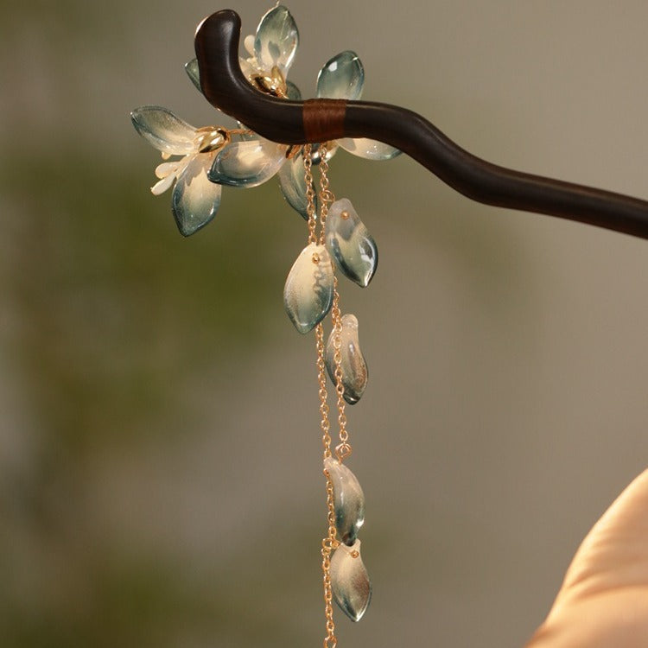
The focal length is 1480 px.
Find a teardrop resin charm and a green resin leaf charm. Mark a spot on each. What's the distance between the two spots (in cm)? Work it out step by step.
Teardrop resin charm: pixel (346, 500), depth: about 29.5 cm
Green resin leaf charm: pixel (309, 288), depth: about 28.7 cm
Gap across the image: about 4.3 cm
Depth gap = 29.5 - 28.7 = 0.8 cm
Distance = sqrt(gap across the image^2 + depth gap^2) = sqrt(4.3^2 + 0.8^2) = 4.4 cm
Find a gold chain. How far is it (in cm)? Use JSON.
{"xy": [334, 315], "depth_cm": 30.4}
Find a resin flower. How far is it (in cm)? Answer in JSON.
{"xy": [186, 168], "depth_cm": 29.3}
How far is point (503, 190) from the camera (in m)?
0.236
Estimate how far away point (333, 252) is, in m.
0.284
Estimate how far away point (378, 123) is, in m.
0.245
